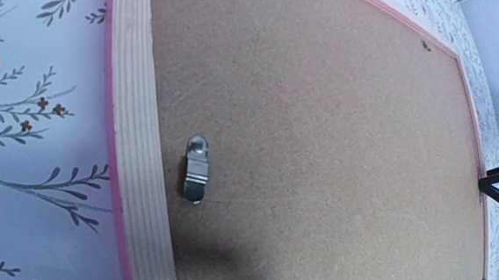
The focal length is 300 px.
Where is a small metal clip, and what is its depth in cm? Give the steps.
Pixel: (197, 147)
Endpoints: (194, 204), (199, 135)
Span in the image = √((199 - 194)² + (204 - 135)²) = 69 px
Real span ≈ 2.6 cm
Distance = focal length × real span / span in the image = 300 × 2.6 / 69 = 11.3 cm
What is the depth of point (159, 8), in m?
0.117
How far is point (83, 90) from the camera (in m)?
0.101
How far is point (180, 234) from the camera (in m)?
0.106
